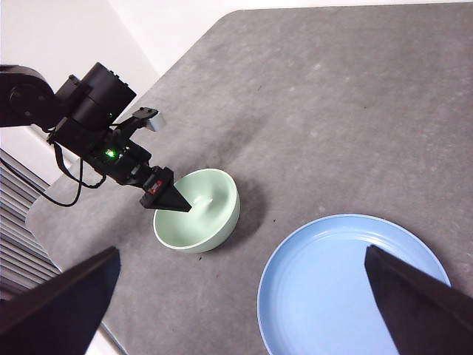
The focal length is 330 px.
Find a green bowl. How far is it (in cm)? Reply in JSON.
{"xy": [196, 231], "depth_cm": 52.2}
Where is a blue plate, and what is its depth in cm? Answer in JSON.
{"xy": [318, 308], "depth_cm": 37.9}
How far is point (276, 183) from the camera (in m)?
0.521
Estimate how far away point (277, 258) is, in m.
0.411
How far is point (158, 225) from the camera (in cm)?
50.1
